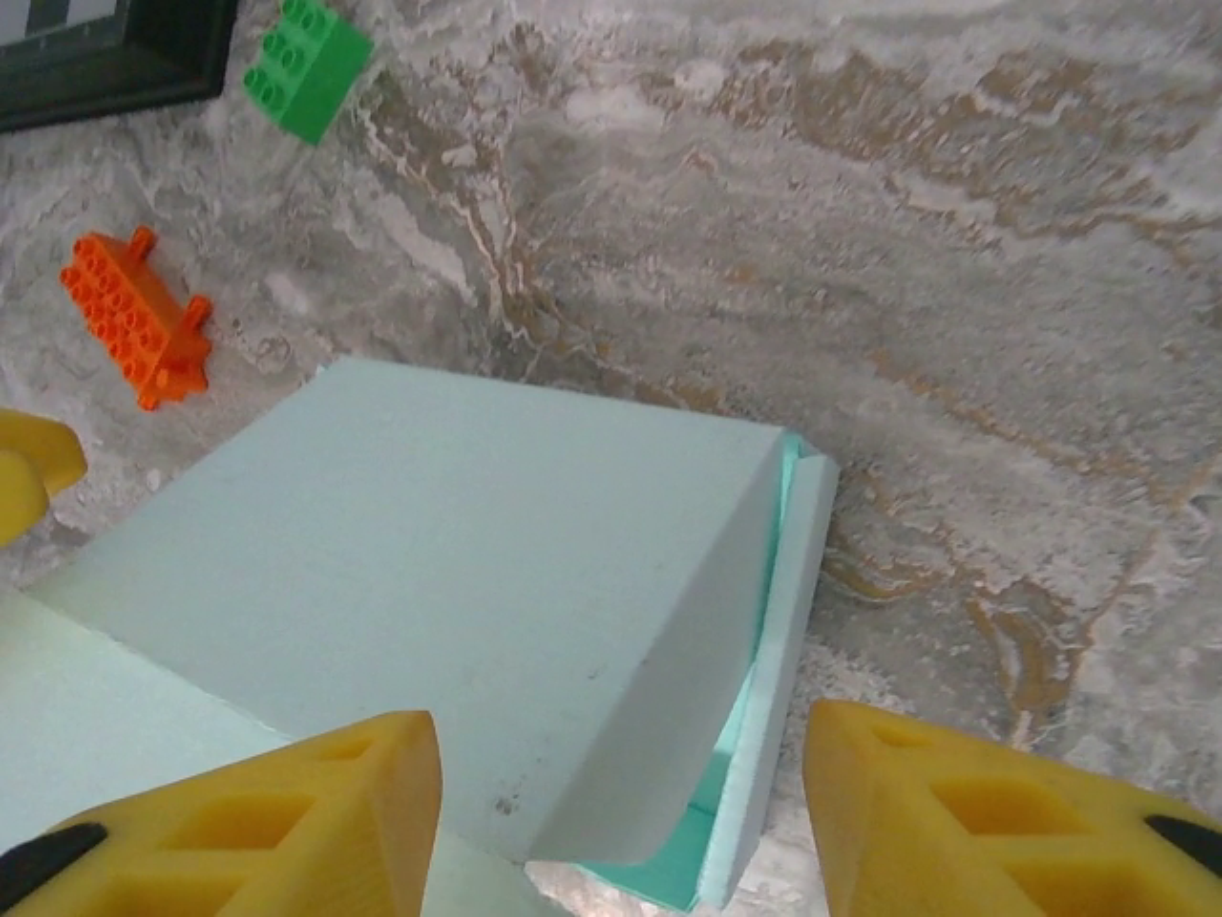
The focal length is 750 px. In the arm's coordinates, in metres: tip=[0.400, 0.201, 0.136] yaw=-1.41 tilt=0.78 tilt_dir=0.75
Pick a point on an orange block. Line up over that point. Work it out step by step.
Orange block: pixel (134, 319)
Going straight down, the gripper lands at: (800, 676)
Error right in the picture ≈ -0.281 m
Error up in the picture ≈ 0.139 m
Picture right, in the arm's axes = (cos(yaw), sin(yaw)) = (cos(-1.41), sin(-1.41)) = (0.160, -0.987)
Picture up, in the arm's axes = (-sin(yaw), cos(yaw)) = (0.987, 0.160)
Move = error right * picture right + error up * picture up = -0.281 * (0.160, -0.987) + 0.139 * (0.987, 0.160) = (0.092, 0.300) m
New position = tip + move = (0.400, 0.201) + (0.092, 0.300) = (0.492, 0.501) m
Length of the move = sqrt(0.092^2 + 0.300^2) = 0.314 m
Lined up to begin with (within 0.02 m)? 0.314 >= 0.02, so no
